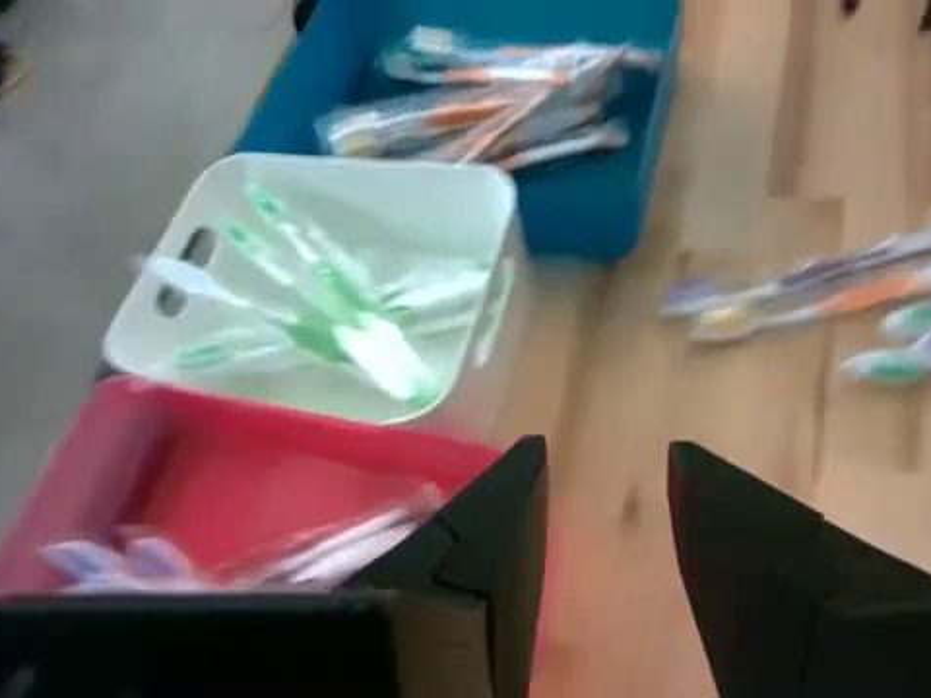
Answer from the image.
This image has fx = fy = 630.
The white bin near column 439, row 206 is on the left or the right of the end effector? left
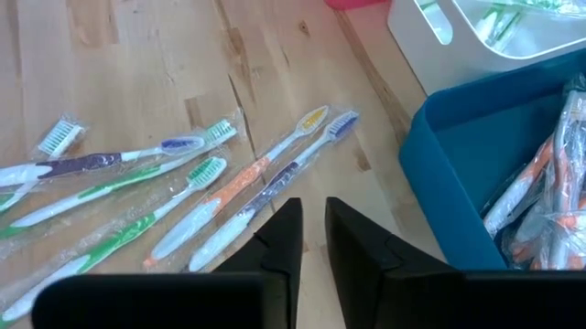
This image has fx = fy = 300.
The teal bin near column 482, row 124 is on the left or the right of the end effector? right
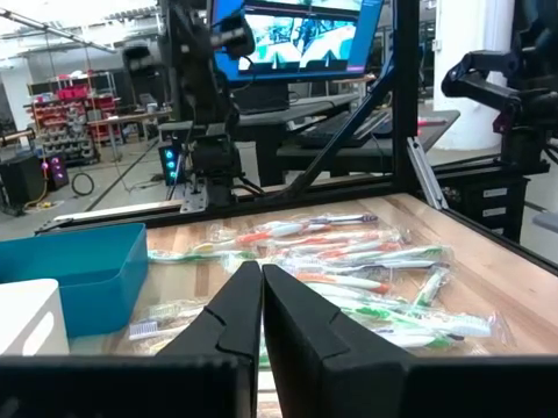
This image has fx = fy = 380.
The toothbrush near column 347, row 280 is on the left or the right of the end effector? right
